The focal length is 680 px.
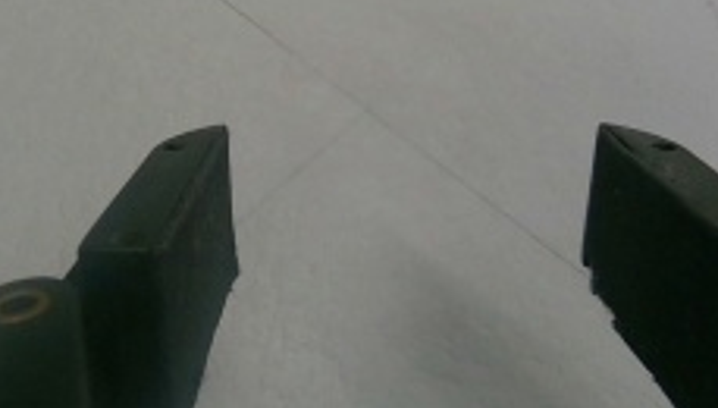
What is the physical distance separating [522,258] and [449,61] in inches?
2.22

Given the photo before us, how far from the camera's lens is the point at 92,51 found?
18.3cm

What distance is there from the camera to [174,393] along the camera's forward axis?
7.6 cm

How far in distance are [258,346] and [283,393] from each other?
0.011 meters

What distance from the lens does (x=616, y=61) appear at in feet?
0.566

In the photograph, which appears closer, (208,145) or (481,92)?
(208,145)

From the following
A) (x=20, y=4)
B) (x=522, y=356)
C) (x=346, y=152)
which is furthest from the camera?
(x=20, y=4)

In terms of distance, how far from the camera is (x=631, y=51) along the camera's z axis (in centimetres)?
17.4

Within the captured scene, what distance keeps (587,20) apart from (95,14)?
13.7cm

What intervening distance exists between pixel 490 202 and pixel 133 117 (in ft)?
0.300

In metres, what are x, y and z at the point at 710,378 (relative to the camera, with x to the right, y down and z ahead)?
(0.038, 0.019, 0.077)

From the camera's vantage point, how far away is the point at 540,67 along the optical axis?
0.568 ft

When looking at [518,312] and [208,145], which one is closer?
[208,145]

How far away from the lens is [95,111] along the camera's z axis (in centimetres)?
17.3

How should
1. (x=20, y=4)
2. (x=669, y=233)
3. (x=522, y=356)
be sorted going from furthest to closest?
(x=20, y=4) → (x=522, y=356) → (x=669, y=233)

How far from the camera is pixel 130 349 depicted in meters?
0.073

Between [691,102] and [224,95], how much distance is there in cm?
11.7

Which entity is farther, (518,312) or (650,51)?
(650,51)

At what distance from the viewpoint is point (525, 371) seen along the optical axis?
0.139m

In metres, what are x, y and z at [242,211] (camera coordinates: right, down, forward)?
(-0.027, 0.001, 0.158)

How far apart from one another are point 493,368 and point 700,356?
6.4 cm

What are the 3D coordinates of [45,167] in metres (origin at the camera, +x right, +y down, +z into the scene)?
(-0.077, -0.009, 0.166)

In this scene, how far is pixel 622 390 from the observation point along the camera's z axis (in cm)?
13.6
